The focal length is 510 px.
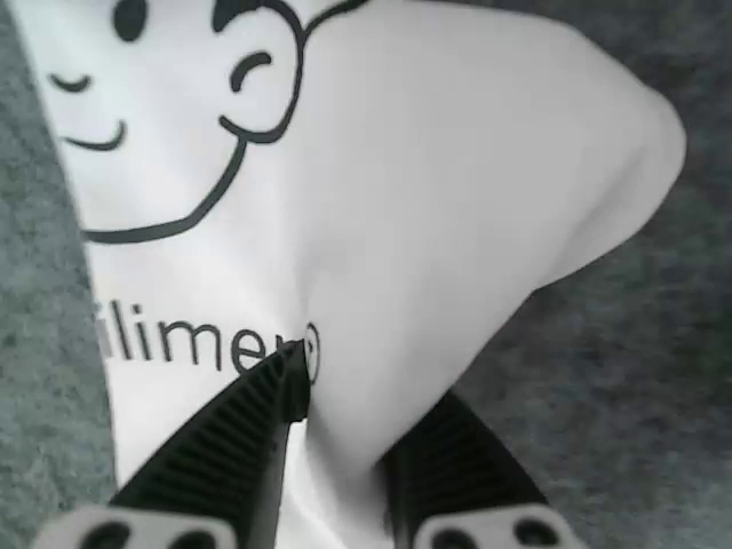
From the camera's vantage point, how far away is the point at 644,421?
0.624 feet

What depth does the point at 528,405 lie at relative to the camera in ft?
0.617

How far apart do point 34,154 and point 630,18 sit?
16.6 centimetres

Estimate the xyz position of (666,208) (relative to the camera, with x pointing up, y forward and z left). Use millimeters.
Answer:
(19, 152, -85)

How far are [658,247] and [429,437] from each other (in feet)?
0.321

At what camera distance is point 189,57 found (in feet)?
0.489

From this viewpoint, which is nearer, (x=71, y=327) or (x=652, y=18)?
(x=652, y=18)

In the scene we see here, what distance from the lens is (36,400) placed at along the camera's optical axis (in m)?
0.192

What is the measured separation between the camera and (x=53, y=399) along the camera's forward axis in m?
0.192

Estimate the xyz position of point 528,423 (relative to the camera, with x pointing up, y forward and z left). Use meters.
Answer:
(-0.055, 0.192, -0.056)

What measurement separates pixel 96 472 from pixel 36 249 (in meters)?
0.098

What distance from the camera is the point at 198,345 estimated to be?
0.194 metres

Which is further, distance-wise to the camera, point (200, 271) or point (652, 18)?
point (200, 271)

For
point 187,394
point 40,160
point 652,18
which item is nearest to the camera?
point 652,18

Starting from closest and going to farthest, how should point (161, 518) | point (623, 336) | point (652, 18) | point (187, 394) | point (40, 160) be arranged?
point (161, 518) < point (652, 18) < point (40, 160) < point (623, 336) < point (187, 394)

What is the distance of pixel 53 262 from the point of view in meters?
0.167

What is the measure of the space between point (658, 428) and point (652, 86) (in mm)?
124

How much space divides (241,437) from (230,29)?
0.361 feet

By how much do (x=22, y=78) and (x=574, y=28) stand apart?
148 millimetres

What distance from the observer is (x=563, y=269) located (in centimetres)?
16.1

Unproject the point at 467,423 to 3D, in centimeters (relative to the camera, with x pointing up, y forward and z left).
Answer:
(-3.3, 11.4, -2.0)

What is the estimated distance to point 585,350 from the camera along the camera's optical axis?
17.6 cm

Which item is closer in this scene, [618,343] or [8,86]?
[8,86]
